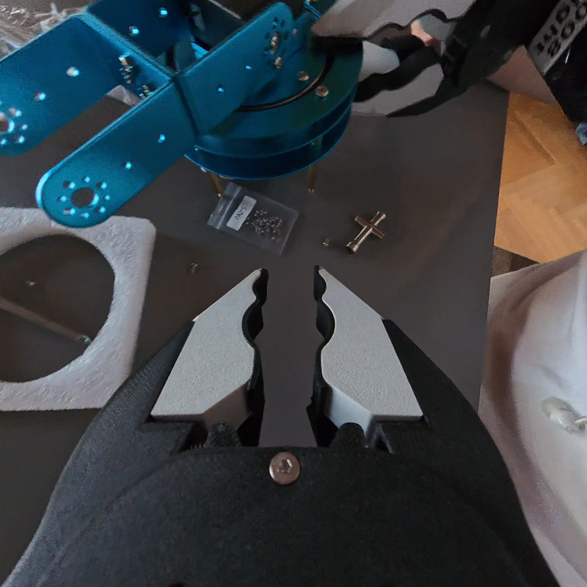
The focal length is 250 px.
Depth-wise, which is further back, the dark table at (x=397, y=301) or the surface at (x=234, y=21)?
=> The dark table at (x=397, y=301)
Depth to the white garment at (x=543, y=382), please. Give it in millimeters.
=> 178 millimeters
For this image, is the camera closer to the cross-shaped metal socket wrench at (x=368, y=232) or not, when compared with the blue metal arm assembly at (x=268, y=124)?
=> No
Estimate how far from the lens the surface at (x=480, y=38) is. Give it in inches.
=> 6.3 inches
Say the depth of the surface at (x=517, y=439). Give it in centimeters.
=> 18.2 centimeters
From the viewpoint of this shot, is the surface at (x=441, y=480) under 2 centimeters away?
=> No
